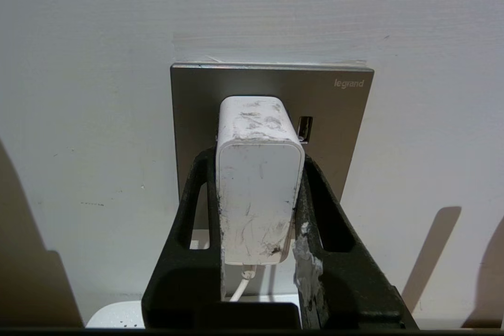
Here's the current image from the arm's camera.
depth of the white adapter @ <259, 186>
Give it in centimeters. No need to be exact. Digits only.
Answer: 11
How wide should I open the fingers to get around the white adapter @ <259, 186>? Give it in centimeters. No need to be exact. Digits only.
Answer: 3
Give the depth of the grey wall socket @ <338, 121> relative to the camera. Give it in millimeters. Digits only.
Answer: 142
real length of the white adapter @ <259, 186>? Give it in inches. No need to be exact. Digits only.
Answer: 3
